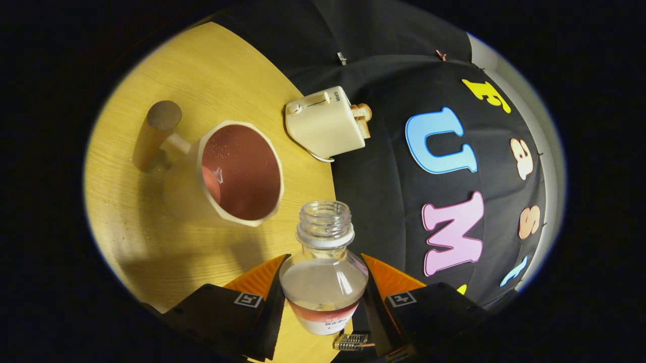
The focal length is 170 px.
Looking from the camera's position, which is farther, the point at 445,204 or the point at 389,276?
the point at 445,204

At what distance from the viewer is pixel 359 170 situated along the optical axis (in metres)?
0.626

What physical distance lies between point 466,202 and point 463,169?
150 mm

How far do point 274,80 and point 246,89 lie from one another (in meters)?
0.214

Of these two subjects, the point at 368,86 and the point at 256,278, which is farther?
the point at 368,86

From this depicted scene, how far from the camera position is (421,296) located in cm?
5.9

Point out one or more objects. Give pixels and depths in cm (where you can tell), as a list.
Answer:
- cup (237, 174)
- table (151, 242)
- cream toaster (323, 123): 33.2 cm
- wooden cylinder (154, 136)
- bottle (323, 275): 8.9 cm

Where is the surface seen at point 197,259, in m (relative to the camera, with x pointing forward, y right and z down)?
(0.110, -0.128, 0.081)

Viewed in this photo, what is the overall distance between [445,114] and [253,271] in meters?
0.847

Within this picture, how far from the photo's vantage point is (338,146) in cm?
43.7

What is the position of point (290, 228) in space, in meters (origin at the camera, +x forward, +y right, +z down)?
(0.294, -0.066, 0.085)

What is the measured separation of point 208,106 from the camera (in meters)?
0.162

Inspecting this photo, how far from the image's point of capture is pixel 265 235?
0.738 ft

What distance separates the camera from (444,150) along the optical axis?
51.7 centimetres

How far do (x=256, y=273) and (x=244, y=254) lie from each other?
0.303 ft

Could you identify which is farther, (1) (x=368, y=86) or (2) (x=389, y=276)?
(1) (x=368, y=86)

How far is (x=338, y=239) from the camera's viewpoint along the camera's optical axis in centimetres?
8.7

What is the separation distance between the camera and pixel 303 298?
0.081 m
